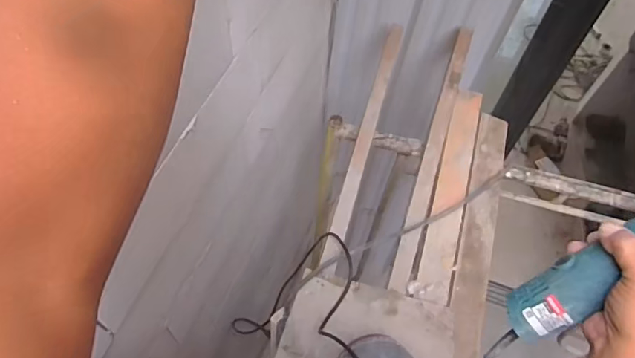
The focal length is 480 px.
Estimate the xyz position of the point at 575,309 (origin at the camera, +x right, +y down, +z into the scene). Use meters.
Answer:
(0.254, 0.128, 0.475)

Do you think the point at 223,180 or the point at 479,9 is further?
the point at 479,9

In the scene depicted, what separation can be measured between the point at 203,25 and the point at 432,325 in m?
0.685

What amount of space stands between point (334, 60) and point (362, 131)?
57.8 cm

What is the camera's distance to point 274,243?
190.4 cm

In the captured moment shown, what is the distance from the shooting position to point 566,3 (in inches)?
53.34

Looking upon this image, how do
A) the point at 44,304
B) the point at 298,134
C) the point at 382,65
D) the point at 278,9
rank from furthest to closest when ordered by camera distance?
the point at 298,134
the point at 382,65
the point at 278,9
the point at 44,304

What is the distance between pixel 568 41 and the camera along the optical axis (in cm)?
142.0

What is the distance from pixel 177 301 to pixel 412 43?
3.315ft

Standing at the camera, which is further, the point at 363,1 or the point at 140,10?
the point at 363,1

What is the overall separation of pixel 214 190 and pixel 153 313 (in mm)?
282

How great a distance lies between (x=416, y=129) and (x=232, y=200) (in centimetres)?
77.4

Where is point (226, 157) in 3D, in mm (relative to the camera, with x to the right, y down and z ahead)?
(-202, -49, 1068)

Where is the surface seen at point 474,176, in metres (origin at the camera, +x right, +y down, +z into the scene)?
(0.367, -0.006, 1.126)

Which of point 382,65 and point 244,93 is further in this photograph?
point 382,65

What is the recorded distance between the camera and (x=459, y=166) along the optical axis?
113.9cm

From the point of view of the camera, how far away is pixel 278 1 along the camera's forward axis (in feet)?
3.387

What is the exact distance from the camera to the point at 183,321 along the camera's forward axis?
1160 mm

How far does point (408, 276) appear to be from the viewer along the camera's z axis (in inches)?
38.96

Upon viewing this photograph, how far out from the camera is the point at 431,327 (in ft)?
3.063

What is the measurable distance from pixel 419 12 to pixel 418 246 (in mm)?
738

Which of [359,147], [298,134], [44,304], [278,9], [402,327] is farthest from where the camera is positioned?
[298,134]

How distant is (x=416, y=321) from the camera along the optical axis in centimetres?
94.0
